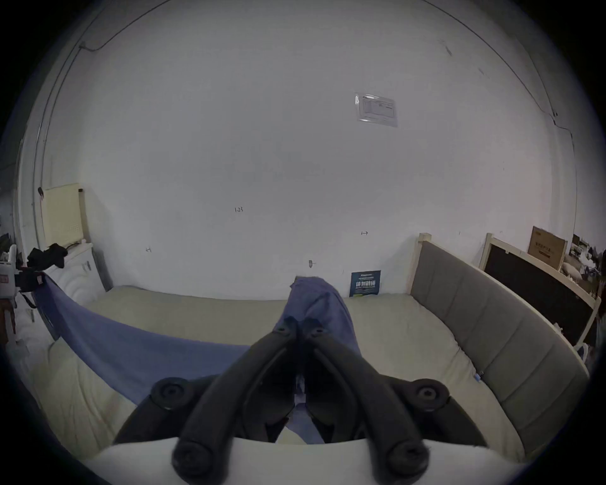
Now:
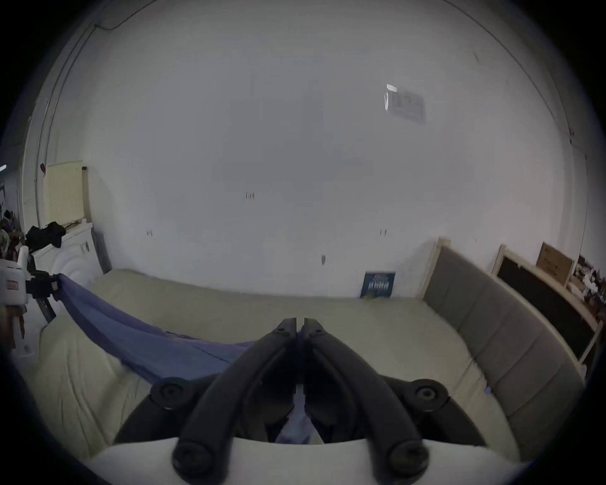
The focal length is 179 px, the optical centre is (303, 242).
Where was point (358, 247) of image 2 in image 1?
[341, 249]
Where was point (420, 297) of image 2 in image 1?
[407, 293]
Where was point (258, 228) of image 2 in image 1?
[248, 239]
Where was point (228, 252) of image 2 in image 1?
[222, 263]
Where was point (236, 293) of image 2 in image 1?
[232, 301]
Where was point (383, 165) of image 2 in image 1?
[359, 172]
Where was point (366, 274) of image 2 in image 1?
[353, 274]
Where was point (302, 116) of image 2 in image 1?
[280, 132]
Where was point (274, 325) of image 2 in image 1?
[268, 327]
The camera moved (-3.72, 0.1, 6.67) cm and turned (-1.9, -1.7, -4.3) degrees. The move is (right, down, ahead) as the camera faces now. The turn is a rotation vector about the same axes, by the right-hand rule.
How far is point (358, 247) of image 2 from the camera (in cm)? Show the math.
In image 1: (341, 249)
Lens distortion: small
Corrected for the turn = (341, 249) rotated by (1.9, 1.7, 4.3) degrees = (346, 246)
Disparity in x = 346 - 358 = -12 px
Pixels from centre = 346 - 303 = 43 px
Depth = (focal length · move right - pixels from centre · move ahead) / disparity = (179 · (-3.72) - 43 · 6.67) / (-12) = (-665.88 - 286.81) / (-12) = -952.69 / (-12) = 79.4 cm
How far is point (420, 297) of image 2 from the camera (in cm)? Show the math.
In image 1: (407, 293)
Lens distortion: too large to triangulate
Estimated depth ≈ 82.2 cm
